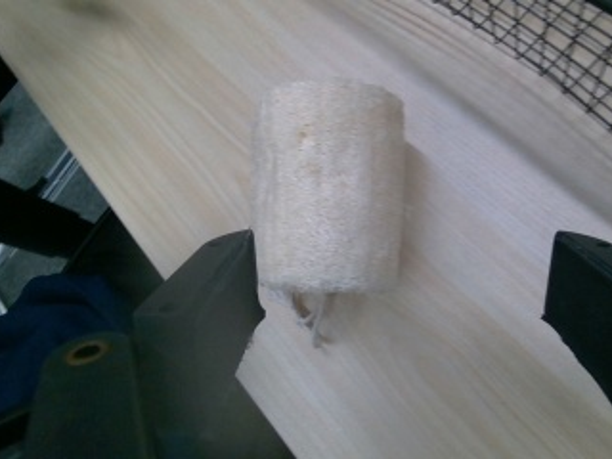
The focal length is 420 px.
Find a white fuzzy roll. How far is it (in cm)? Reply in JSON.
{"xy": [329, 127], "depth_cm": 15.1}
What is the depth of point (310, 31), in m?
0.233
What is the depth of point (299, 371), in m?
0.200
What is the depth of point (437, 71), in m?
0.204
